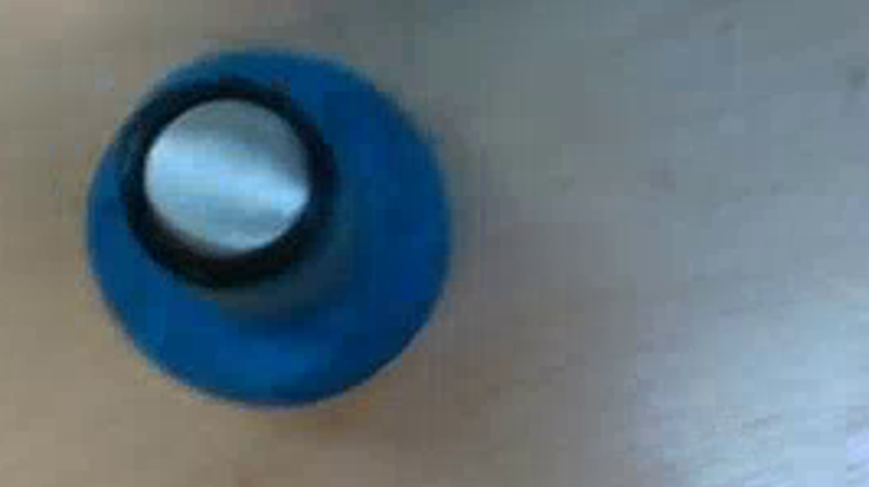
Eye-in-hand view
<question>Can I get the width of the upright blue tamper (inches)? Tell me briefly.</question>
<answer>My estimate is 2.0 in.</answer>
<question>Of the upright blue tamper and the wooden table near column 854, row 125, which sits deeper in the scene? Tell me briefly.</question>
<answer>The wooden table.</answer>
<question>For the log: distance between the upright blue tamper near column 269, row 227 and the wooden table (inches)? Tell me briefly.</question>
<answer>About 4.3 in.</answer>
